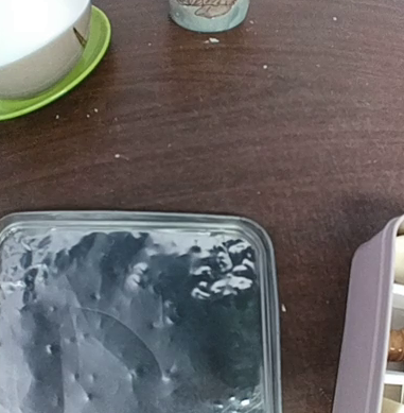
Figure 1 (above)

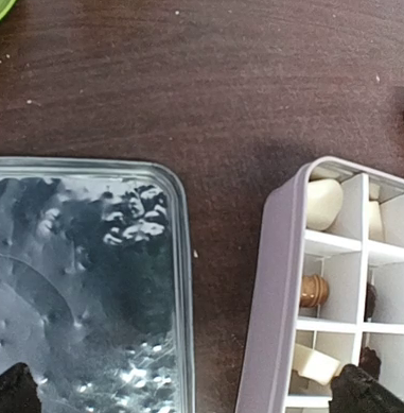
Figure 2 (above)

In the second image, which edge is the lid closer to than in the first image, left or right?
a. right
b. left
b
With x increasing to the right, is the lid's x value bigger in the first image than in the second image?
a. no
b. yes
b
